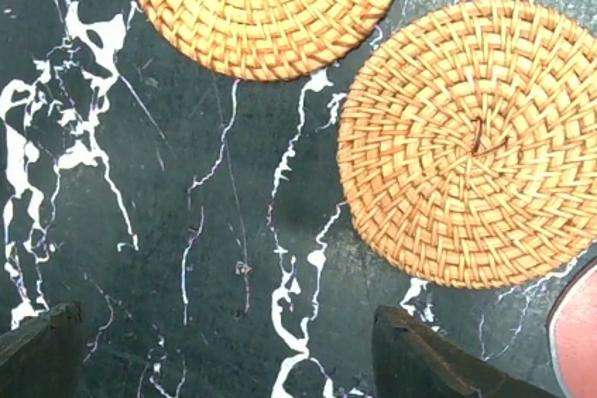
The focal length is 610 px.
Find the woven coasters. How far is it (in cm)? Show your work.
Position in the image: (490, 141)
Edge pixels: (486, 0), (486, 288)
Apparent size = 288 − 0 = 288 px
True size ≈ 9.8 cm
Depth = focal length × true size ÷ apparent size = 610 × 9.8 ÷ 288 = 20.8 cm
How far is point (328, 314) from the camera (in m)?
0.25
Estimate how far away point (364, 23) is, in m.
0.21
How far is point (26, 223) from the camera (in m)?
0.28
